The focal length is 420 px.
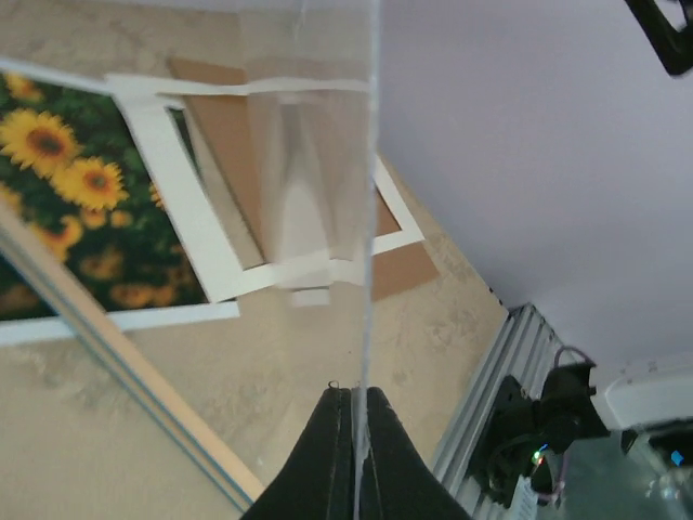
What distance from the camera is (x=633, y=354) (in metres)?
0.80

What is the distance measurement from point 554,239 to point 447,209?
20.2cm

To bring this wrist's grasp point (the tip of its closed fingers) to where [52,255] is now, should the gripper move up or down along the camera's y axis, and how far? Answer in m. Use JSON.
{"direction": "up", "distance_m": 0.039}

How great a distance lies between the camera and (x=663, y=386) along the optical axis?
433 millimetres

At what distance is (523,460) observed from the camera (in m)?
0.56

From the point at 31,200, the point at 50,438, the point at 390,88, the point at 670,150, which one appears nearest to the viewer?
the point at 50,438

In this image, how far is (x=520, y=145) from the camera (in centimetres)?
72.8

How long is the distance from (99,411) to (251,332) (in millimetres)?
151

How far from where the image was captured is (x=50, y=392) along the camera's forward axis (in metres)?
0.30

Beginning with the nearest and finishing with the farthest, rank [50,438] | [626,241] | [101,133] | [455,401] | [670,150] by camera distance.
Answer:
[50,438] → [101,133] → [455,401] → [670,150] → [626,241]

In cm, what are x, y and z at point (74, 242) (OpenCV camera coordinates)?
(-24.0, -1.7, 36.7)

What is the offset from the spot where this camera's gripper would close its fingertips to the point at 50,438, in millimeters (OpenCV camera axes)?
(-209, 89, 196)

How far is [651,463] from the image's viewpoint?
2.585 feet

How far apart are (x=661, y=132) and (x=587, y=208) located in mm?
149

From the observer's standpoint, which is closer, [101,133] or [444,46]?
[101,133]

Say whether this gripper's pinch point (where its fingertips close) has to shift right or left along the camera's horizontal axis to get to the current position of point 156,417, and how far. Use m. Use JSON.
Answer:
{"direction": "left", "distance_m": 0.156}

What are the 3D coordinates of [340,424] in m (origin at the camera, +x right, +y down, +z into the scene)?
(-0.001, 0.030, 0.078)

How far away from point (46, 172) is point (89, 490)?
0.900 feet

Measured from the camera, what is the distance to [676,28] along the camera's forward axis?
25.9cm

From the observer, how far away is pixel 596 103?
0.65m

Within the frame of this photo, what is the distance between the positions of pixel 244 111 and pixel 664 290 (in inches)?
29.40

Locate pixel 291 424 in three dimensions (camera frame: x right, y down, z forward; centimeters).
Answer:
(-5.4, 15.7, 40.7)

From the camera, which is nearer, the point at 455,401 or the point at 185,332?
the point at 185,332

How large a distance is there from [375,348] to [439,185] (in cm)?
42.0

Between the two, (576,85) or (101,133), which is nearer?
(101,133)

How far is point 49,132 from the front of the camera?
40.4 centimetres

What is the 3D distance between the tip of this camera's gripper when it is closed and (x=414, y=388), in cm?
46.0
